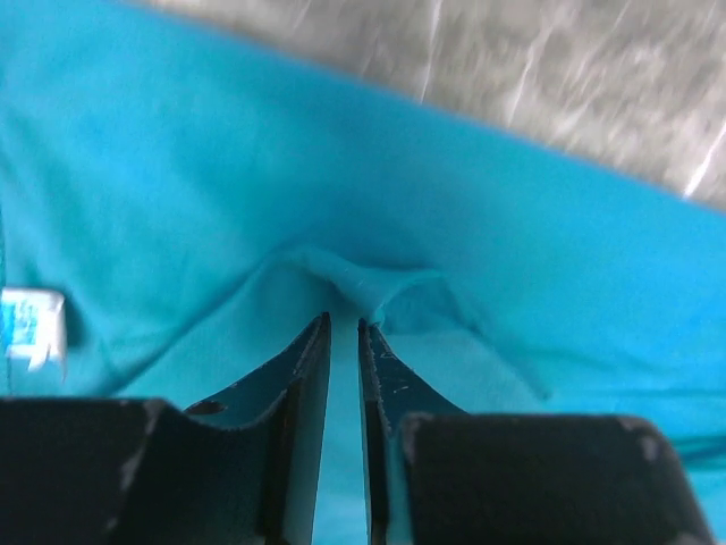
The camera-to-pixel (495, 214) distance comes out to 6.3 inches.
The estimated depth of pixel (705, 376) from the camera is 9.0 inches.
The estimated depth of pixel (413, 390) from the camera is 3.4 inches.
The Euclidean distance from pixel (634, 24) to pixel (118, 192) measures 6.5 inches.
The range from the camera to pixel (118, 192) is 5.0 inches.
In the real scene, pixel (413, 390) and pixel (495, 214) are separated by 3.7 inches, point to point.
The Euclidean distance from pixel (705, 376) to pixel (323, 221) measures 8.7 inches.
